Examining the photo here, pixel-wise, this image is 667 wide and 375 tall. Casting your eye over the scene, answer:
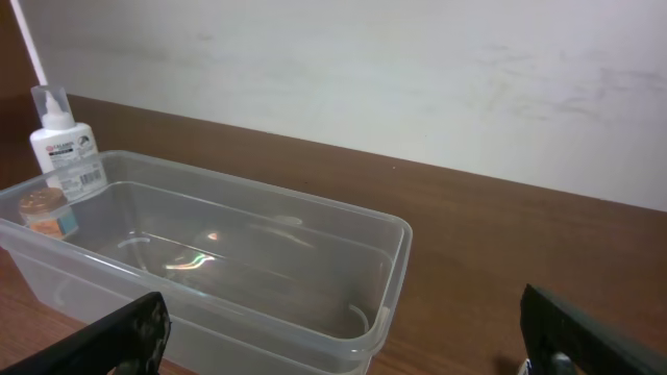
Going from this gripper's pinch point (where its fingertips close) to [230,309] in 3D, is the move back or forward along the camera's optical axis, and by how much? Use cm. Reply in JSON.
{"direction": "forward", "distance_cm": 10.0}

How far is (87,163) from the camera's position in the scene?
32.5cm

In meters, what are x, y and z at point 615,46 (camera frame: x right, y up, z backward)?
(0.382, 0.188, -0.449)

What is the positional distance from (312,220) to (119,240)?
22.7 centimetres

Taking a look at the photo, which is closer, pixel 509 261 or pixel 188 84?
pixel 509 261

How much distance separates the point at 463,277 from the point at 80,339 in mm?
364

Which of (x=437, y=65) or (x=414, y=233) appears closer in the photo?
(x=414, y=233)

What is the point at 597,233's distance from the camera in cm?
45.9

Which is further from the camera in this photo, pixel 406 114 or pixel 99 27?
pixel 99 27

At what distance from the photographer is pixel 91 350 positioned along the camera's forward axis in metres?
0.063

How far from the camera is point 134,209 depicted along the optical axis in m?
0.373

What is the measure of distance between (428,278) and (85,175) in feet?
1.185

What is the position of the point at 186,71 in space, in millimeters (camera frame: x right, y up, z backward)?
(-314, 250, -731)

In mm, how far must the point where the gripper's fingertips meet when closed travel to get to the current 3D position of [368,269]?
212

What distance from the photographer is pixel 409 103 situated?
0.587 metres

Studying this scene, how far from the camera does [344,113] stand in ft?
2.099

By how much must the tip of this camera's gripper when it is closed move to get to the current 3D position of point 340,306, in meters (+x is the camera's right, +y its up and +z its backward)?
(0.009, -0.078, -0.221)

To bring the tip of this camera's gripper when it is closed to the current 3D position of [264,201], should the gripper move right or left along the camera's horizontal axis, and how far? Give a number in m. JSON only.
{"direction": "left", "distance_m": 0.061}

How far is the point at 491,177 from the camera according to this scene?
59.3 cm

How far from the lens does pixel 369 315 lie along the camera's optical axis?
1.013 feet

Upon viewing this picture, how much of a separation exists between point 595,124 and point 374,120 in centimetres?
33.9

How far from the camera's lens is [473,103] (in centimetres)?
54.9

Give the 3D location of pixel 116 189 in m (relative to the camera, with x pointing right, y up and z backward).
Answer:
(-0.225, -0.003, -0.353)

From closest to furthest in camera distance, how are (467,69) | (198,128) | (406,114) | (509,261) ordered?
1. (509,261)
2. (467,69)
3. (406,114)
4. (198,128)

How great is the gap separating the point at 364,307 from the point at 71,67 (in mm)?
975

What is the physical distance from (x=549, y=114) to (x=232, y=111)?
0.592m

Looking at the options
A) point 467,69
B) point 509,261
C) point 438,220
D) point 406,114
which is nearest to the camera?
point 509,261
